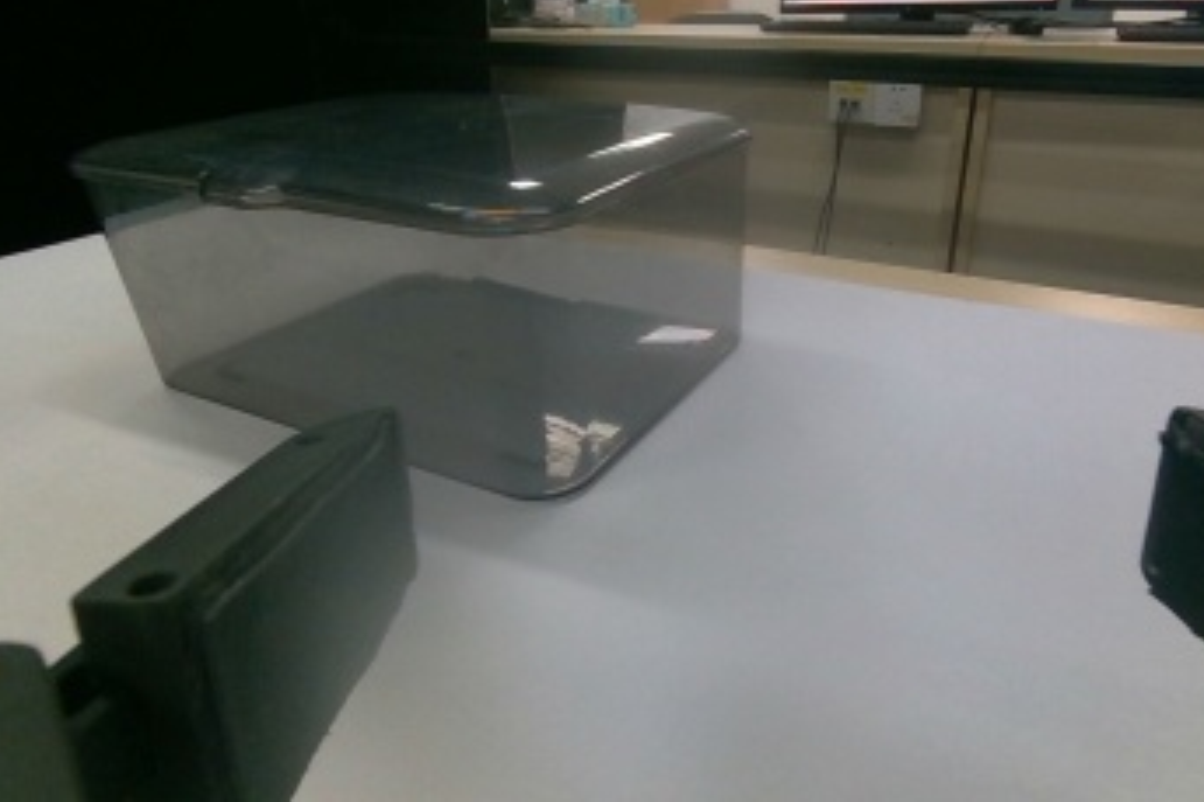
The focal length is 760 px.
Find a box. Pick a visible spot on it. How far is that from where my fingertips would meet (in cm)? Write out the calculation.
Where the fingertips would meet: at (769, 425), depth ≈ 11.2 cm
Box: at (442, 278), depth ≈ 22.9 cm
Ahead = object depth - fingertip depth = 22.9 - 11.2 = 11.7 cm
Right of the fingertips ≈ -8.9 cm
Down from the fingertips ≈ -3.7 cm
Distance = √(ahead² + right² + down²) = √(11.7² + (-8.9)² + (-3.7)²) = 15.2 cm
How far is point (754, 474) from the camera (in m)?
0.273
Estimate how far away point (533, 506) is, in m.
0.258
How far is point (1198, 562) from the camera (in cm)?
8.1
